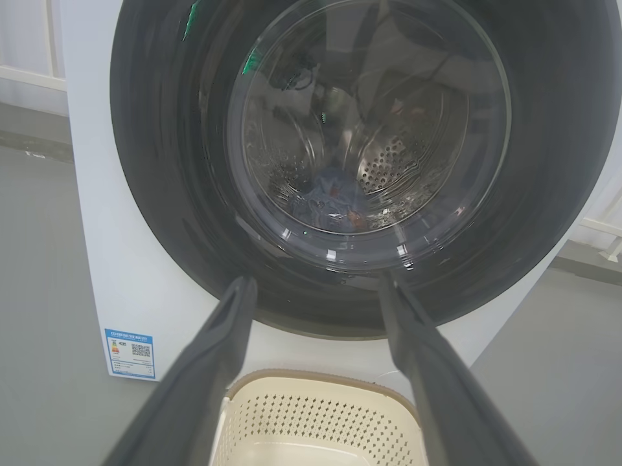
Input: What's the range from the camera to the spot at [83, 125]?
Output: approx. 30.2 cm
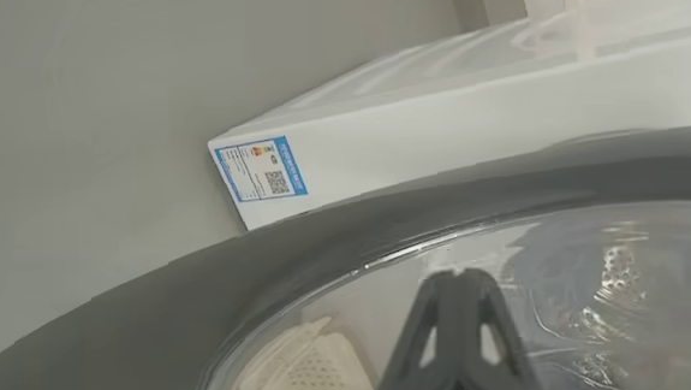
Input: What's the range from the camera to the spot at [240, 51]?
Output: approx. 78.1 cm
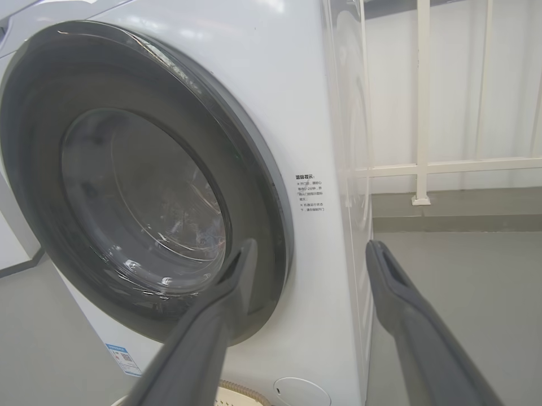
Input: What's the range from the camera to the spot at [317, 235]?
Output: approx. 33.0 cm
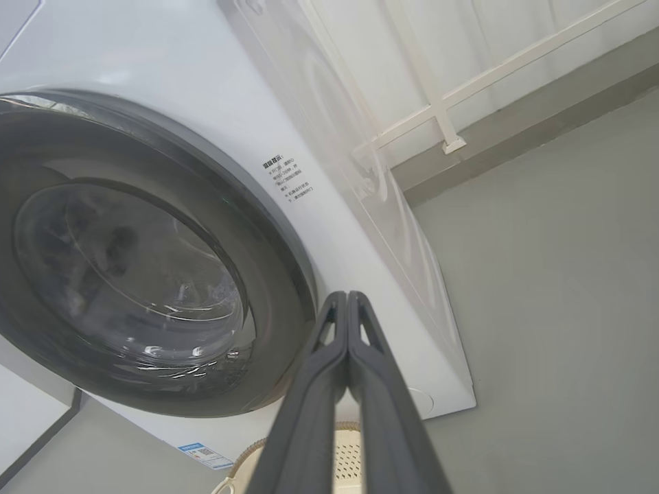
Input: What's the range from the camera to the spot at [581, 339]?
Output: approx. 49.6 cm
